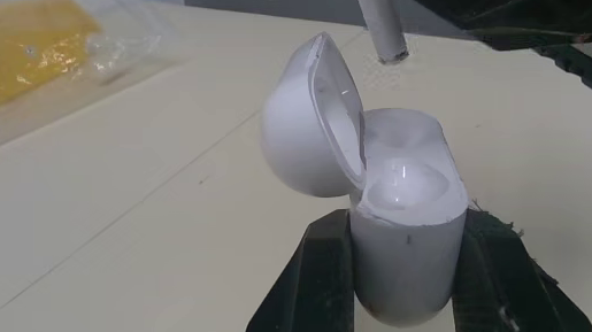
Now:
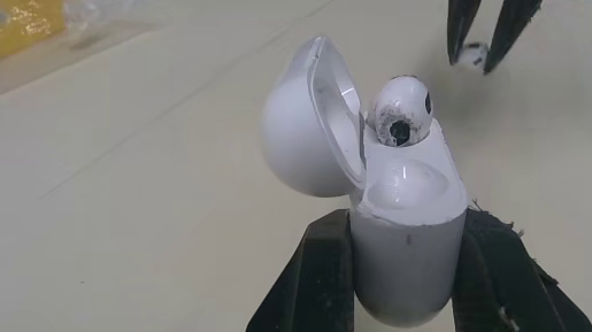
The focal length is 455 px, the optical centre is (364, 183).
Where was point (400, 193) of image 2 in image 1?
moved
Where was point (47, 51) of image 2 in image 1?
[74, 86]
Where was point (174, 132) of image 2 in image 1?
[205, 178]
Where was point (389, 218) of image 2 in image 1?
moved
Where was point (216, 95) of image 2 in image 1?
[243, 141]
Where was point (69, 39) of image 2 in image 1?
[96, 76]
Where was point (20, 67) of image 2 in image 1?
[49, 103]
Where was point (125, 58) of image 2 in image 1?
[151, 96]
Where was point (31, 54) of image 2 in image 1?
[59, 90]
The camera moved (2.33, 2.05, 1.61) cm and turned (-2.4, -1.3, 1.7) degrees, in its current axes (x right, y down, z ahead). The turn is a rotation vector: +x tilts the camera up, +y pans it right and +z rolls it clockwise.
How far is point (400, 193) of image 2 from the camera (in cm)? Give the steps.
In image 1: it moved, so can't triangulate
Depth by eye ~ 7.5 cm
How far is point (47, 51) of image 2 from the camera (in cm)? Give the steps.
In image 1: (74, 86)
Lens distortion: small
Corrected for the turn = (74, 86) rotated by (2.4, 1.3, -1.7) degrees = (83, 76)
Disparity in x = 83 - 47 = 36 px
Pixels from centre = 83 - 364 = -281 px
Depth = (focal length * move right - pixels from centre * move ahead) / disparity = (455 * 2.33 - (-281) * 1.61) / 36 = (1060.15 - (-452.41)) / 36 = 1512.56 / 36 = 42.0 cm
